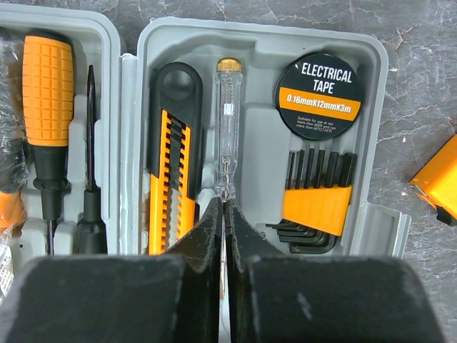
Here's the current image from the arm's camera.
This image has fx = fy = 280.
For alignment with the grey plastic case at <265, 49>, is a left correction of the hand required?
Nope
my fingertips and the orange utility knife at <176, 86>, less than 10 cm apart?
Yep
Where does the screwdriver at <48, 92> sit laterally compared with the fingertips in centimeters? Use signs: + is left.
+8.6
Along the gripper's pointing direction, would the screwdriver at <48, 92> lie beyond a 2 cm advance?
Yep
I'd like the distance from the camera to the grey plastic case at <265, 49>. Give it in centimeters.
13.6
